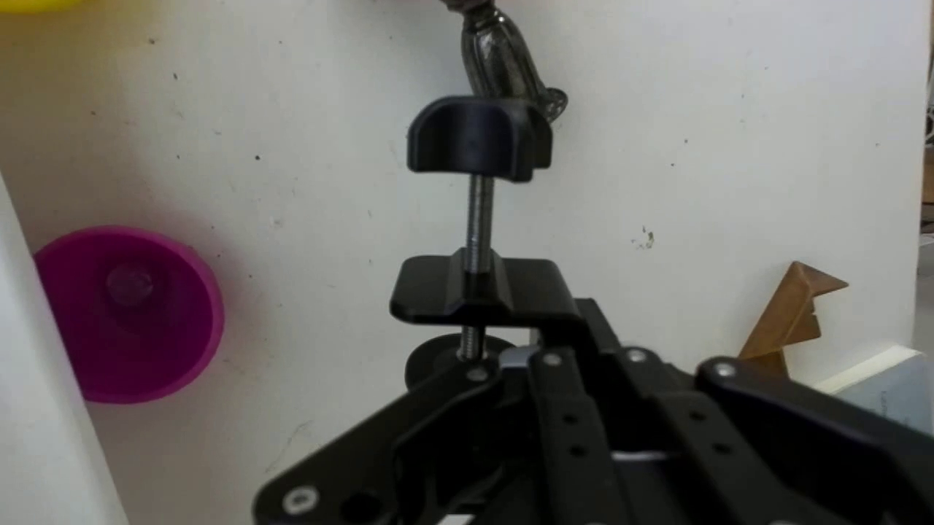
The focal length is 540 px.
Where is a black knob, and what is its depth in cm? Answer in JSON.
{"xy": [467, 138], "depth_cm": 13.0}
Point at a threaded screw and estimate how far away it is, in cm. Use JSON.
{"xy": [479, 226], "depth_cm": 14.8}
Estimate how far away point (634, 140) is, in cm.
25.2
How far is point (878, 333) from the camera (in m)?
0.320
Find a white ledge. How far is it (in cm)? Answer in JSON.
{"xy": [36, 364], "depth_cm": 13.9}
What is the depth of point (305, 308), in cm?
22.6
